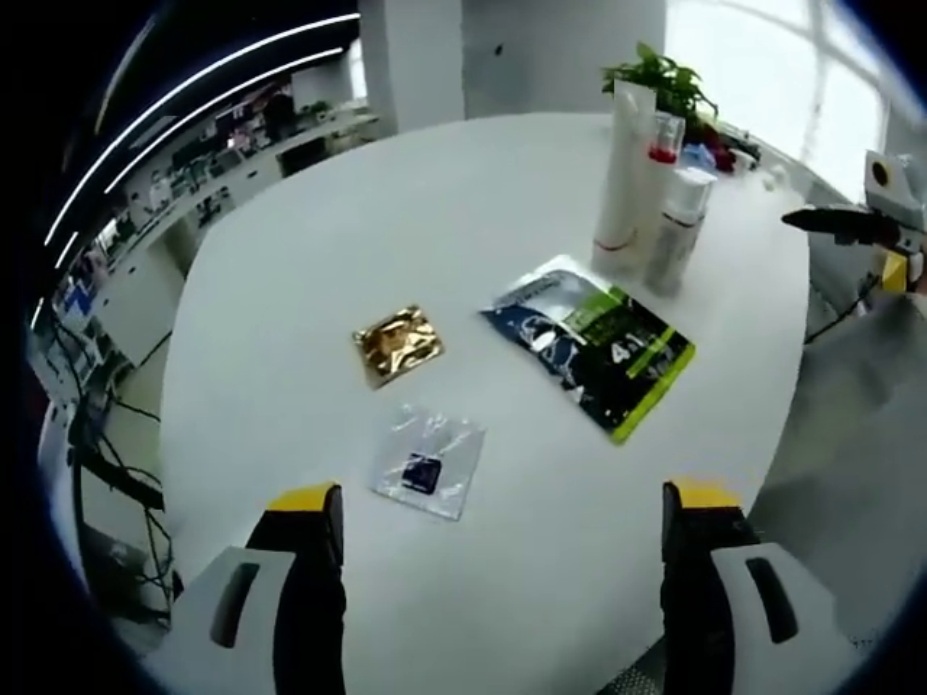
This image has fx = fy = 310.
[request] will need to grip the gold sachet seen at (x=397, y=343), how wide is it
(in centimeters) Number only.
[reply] 6.4
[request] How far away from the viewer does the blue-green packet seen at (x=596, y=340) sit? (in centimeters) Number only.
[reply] 22.6
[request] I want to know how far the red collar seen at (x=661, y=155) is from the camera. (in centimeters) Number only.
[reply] 19.8
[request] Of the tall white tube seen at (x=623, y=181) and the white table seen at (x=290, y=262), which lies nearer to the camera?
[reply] tall white tube
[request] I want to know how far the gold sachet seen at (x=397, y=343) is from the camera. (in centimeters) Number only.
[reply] 23.8
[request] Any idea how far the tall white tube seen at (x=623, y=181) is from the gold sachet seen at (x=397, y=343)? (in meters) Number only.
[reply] 0.226
